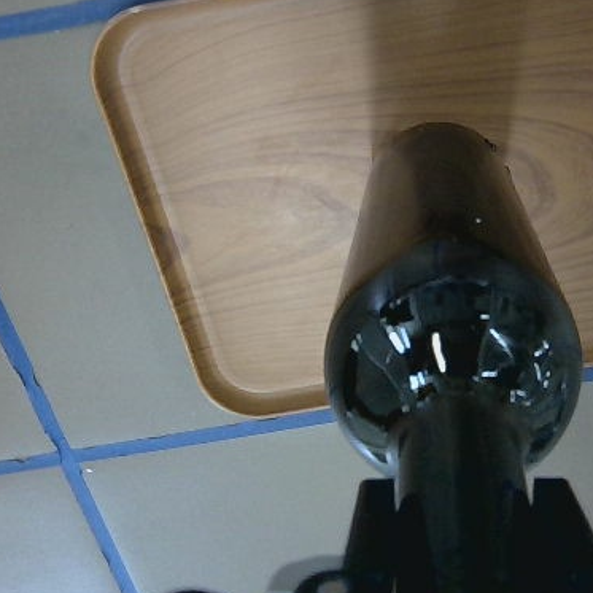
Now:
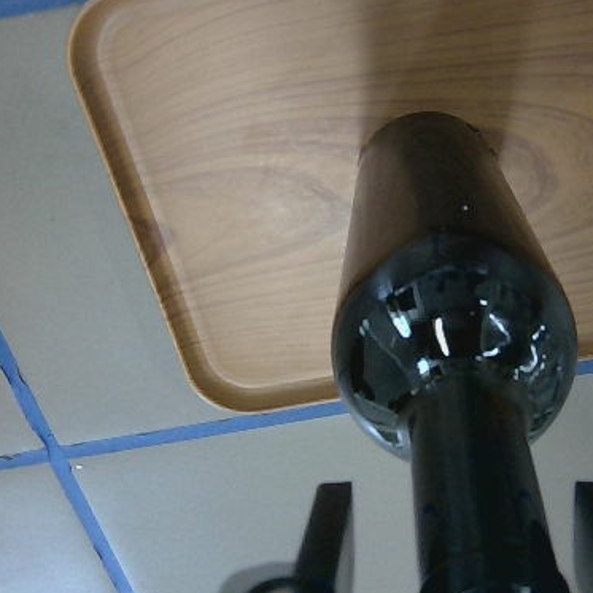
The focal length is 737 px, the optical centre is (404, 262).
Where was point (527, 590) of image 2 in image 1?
moved
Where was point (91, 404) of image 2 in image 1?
[103, 408]
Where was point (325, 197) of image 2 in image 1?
[332, 207]
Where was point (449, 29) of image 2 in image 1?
[452, 47]
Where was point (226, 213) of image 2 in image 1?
[238, 222]
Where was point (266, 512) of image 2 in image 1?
[271, 518]
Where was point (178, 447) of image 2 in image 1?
[187, 452]
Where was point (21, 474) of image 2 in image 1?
[33, 477]
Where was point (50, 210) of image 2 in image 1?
[69, 218]
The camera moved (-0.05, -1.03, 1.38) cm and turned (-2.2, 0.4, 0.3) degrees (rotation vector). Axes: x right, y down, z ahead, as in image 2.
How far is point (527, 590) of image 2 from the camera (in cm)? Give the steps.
Same point in image 1: it moved, so can't triangulate
Estimated depth ≈ 12.7 cm
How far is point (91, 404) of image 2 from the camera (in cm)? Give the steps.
Same point in image 1: (103, 408)
Lens distortion: small
With the camera's turn undone = (103, 408) rotated by (2.2, -0.4, -0.3) degrees = (100, 381)
Disparity in y = 381 - 404 = -23 px
Pixels from centre = 381 - 262 = 119 px
Depth = (focal length * move down - pixels from centre * move ahead) / disparity = (737 * (-1.03) - 119 * 1.38) / (-23) = (-759.11 - 164.22) / (-23) = -923.33 / (-23) = 40.1 cm
